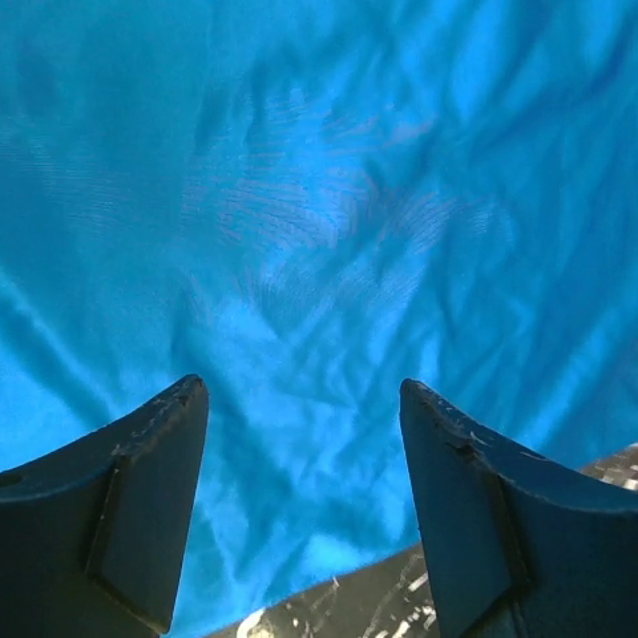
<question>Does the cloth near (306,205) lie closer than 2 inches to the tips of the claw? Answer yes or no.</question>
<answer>no</answer>
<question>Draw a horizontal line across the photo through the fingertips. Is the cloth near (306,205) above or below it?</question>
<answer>above</answer>
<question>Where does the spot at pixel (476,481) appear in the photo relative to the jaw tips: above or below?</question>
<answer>below</answer>
